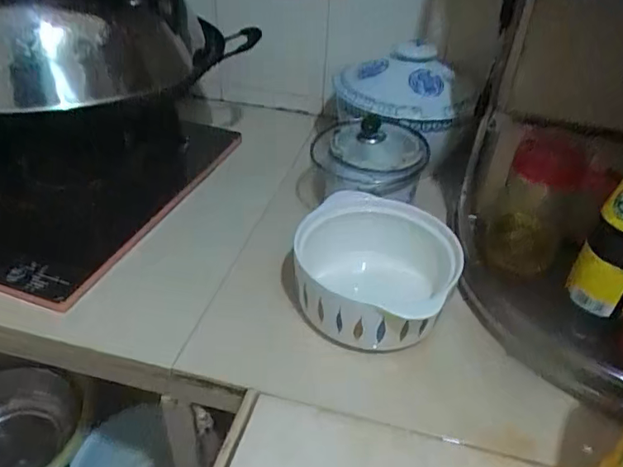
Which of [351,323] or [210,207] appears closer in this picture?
[351,323]

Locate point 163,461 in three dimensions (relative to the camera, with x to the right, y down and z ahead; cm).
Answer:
(-28.9, 44.5, 102.7)

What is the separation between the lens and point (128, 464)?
1017mm

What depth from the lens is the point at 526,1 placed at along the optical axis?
20.06 inches

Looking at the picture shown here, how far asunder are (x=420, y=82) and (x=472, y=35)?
0.11 m

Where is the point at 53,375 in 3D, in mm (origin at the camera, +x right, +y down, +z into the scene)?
(-534, 295, 1091)

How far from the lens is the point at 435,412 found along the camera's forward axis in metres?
0.52

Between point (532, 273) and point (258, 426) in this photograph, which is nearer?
point (258, 426)

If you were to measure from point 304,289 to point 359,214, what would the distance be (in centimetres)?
13.8

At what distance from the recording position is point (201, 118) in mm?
1004

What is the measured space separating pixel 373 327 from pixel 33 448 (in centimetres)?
100.0

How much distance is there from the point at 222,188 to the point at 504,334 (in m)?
0.42

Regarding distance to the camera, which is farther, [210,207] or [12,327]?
[210,207]

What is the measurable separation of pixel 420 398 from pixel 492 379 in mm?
73

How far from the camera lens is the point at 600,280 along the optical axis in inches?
19.77

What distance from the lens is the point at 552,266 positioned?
0.61 meters

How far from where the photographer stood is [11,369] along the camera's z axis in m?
1.11

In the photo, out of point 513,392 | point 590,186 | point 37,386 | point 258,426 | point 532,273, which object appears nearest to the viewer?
point 258,426

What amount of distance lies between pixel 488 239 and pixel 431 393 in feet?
0.72

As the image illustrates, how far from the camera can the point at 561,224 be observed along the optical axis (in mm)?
610

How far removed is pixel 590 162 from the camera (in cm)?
57.6

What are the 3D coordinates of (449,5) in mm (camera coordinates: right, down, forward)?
(167, -276, 637)

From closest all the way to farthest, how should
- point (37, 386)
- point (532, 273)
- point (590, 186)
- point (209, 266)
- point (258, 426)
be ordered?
point (258, 426) < point (590, 186) < point (532, 273) < point (209, 266) < point (37, 386)
